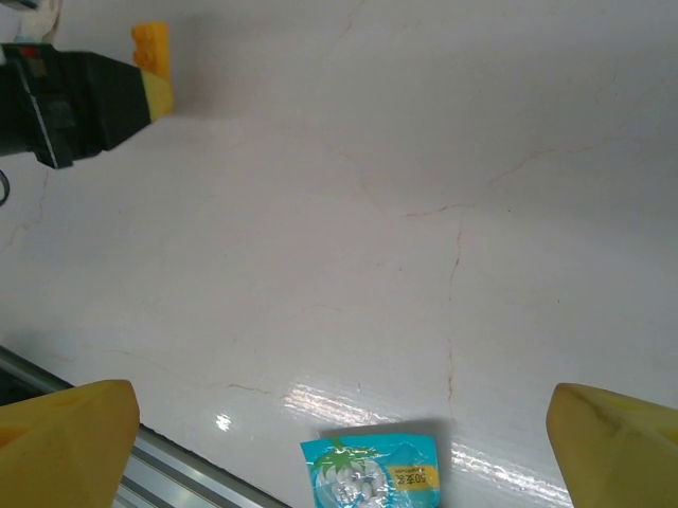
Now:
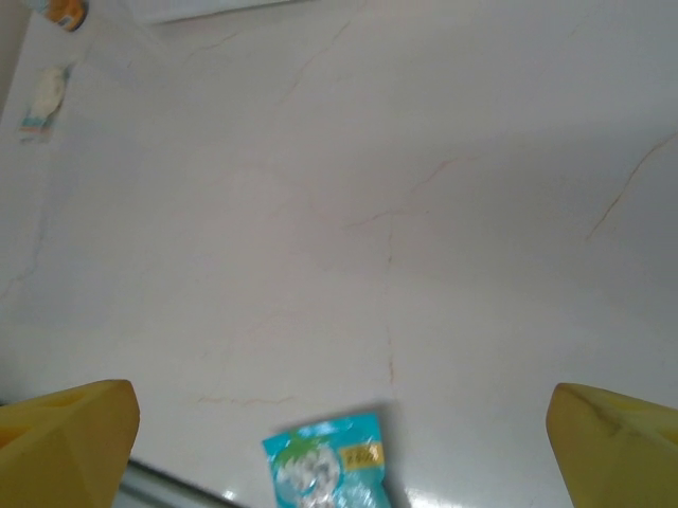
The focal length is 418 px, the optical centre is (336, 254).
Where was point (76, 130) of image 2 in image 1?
hidden
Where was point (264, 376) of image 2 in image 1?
[302, 371]
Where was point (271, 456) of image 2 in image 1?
[310, 460]
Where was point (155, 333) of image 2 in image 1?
[178, 308]
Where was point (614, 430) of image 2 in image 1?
on the gripper
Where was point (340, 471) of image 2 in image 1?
[388, 488]
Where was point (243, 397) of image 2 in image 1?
[277, 390]
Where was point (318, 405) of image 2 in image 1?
[362, 411]
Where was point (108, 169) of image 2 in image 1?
hidden
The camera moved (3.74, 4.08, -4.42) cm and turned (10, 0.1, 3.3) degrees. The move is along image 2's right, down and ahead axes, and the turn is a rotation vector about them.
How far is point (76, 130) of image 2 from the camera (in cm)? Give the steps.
In image 1: hidden, so can't triangulate
Depth by eye ~ 52.7 cm
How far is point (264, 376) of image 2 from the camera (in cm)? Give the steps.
In image 1: (302, 371)
Lens distortion: small
With the camera's turn undone = (302, 371) rotated by (-10, -0.1, -3.3) degrees = (308, 457)
Parallax in y = 457 - 376 = 81 px
Pixels from centre = 457 - 254 = 203 px
Depth = (focal length * move down - pixels from centre * move ahead) / parallax = (418 * 4.08 - 203 * (-4.42)) / 81 = (1705.44 - (-897.26)) / 81 = 2602.7 / 81 = 32.1 cm
